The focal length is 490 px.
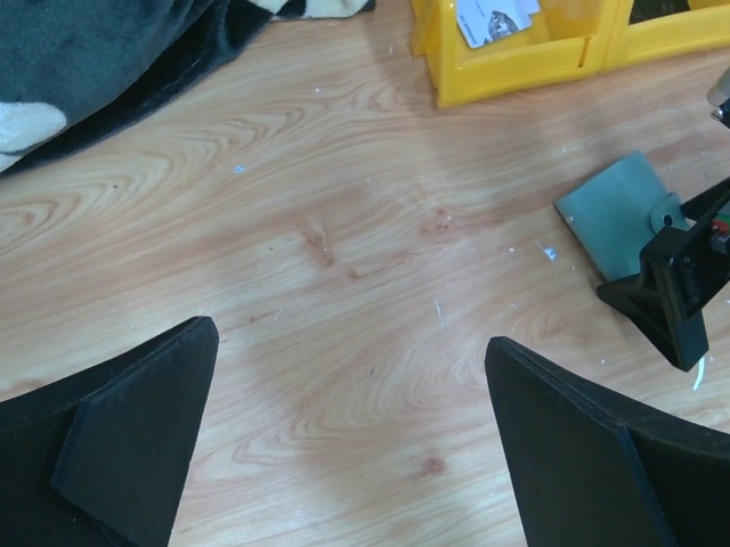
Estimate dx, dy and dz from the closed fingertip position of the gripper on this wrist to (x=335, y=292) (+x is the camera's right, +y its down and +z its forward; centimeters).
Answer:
(-1.3, -0.7, 19.4)

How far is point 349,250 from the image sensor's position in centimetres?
34.7

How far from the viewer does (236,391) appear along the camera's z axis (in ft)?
1.07

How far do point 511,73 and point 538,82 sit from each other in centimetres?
2.4

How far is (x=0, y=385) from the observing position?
31.1cm

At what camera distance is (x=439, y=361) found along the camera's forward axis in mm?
344

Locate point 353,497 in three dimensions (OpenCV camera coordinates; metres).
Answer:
(-0.008, 0.150, 0.326)

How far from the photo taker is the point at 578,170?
1.225 ft

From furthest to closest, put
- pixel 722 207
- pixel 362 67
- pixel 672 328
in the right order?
1. pixel 362 67
2. pixel 672 328
3. pixel 722 207

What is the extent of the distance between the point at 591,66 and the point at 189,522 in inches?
16.20

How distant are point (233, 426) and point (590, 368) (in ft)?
0.83

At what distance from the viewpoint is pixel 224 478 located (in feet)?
1.04

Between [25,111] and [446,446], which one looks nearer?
[25,111]

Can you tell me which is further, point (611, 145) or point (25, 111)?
point (611, 145)

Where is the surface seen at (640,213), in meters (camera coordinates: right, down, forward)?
(0.195, -0.042, 0.356)

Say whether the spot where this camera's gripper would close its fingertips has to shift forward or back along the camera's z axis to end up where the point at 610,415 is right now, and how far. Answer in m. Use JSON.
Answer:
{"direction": "back", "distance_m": 0.064}

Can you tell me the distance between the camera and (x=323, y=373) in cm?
33.4

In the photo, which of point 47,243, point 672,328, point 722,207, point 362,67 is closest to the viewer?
point 722,207

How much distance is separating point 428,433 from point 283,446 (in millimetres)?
98

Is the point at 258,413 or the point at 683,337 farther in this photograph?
the point at 258,413

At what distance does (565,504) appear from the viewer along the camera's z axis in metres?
0.10

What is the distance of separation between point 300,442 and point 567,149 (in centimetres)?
28.7

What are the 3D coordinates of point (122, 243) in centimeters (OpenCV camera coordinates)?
(-16.7, -2.1, 33.1)

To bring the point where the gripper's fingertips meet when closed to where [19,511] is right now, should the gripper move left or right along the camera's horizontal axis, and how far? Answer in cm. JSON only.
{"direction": "left", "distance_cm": 4.1}

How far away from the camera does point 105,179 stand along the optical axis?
0.34 meters

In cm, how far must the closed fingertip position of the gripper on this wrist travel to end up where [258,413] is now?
20.3

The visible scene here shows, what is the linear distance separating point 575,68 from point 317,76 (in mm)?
182
